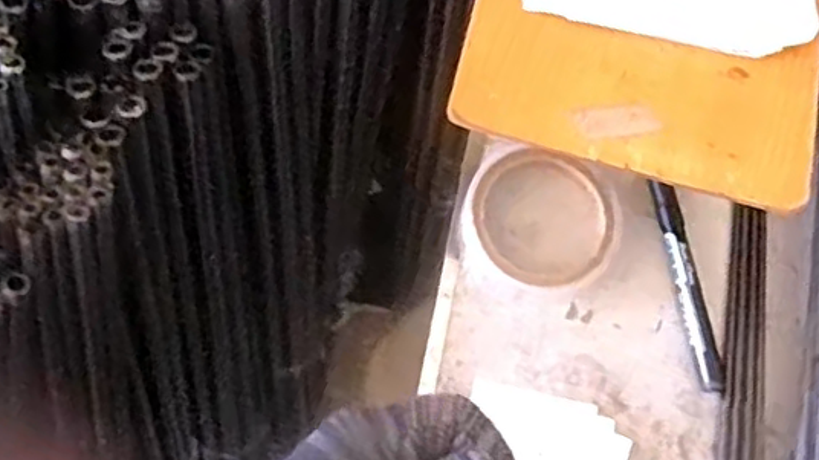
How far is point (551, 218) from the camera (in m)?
0.523
